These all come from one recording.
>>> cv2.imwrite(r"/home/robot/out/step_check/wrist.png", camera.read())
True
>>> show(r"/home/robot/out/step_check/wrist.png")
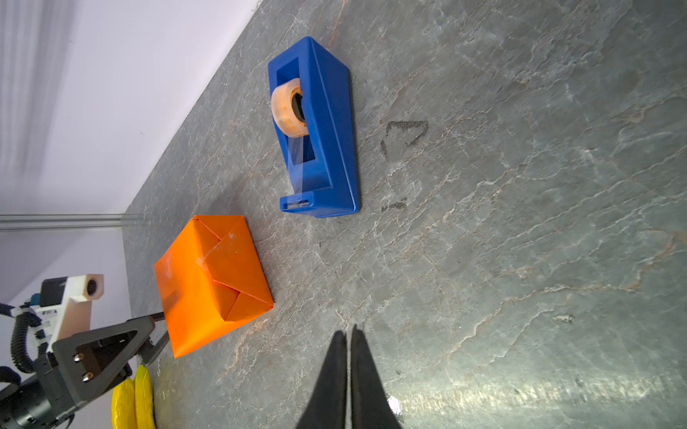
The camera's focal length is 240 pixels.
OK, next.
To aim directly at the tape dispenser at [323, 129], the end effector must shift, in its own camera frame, up.
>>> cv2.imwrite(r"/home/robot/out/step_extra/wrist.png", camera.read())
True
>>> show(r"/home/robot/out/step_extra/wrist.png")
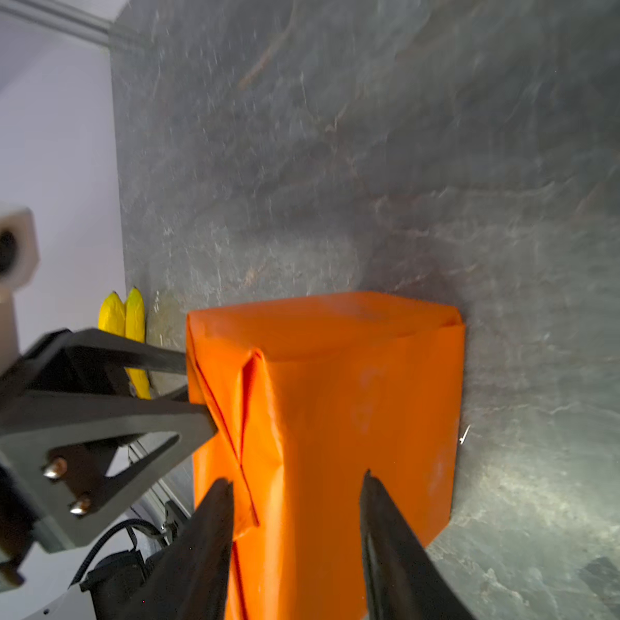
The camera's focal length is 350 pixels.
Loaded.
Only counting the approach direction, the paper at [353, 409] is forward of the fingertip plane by 4 cm.
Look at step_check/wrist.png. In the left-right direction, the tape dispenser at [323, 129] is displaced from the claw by 2 cm to the left.
